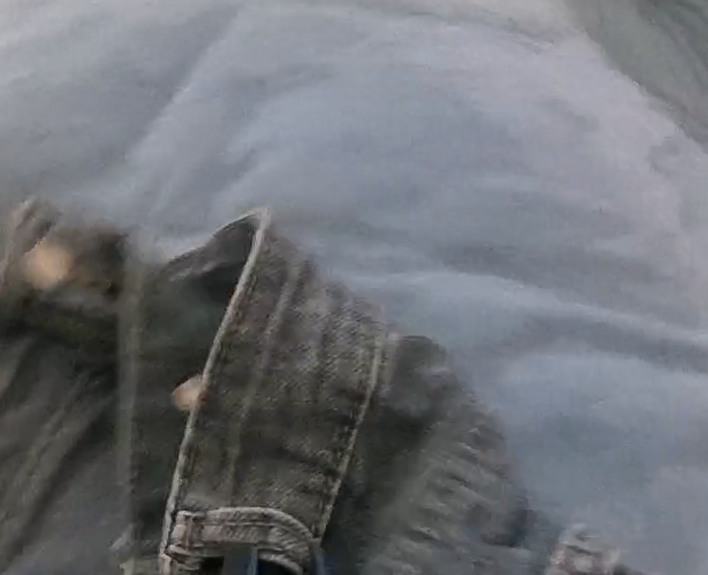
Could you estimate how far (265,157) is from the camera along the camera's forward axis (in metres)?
0.328

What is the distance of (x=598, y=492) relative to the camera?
0.219 m

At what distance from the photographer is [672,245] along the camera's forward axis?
36.3 cm

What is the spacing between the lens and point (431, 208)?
308 millimetres

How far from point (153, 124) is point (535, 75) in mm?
273

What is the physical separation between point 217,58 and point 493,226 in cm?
21.1

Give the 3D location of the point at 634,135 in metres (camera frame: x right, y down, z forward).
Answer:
(0.195, -0.109, 0.451)

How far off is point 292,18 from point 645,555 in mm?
420

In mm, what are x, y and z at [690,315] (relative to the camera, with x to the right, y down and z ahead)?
(170, 8, 323)

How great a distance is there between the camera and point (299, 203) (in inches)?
11.85

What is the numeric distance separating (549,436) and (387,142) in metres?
0.179

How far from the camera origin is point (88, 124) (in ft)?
1.111

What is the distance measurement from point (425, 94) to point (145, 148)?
0.548 feet

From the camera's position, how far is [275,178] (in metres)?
0.314

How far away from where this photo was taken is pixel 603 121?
44.2cm

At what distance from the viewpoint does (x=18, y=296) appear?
21.2cm

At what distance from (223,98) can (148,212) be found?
110mm

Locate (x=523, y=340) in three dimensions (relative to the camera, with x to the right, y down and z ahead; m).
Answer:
(0.062, 0.018, 0.251)
